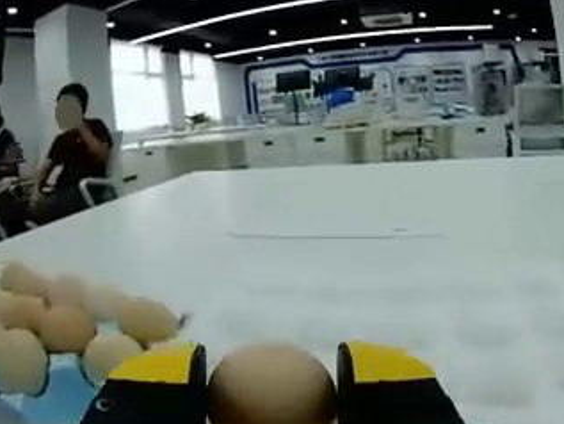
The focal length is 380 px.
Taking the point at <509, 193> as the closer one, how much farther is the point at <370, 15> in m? 4.522 m.
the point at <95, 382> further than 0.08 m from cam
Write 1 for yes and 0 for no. 1
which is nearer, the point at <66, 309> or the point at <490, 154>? The point at <66, 309>.
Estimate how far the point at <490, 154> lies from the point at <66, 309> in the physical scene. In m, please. 2.724 m.
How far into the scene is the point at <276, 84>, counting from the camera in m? 5.439 m.
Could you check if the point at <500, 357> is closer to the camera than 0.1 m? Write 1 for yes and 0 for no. 0
